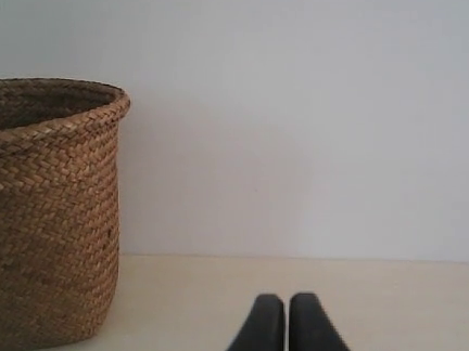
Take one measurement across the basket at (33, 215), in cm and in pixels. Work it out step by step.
Real size ~ 30.6 cm
Opposite edges: (39, 79), (39, 348)
Size in the image = 348 - 79 = 269 px
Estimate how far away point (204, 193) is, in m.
0.71
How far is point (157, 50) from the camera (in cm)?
63.2
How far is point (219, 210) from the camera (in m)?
0.72
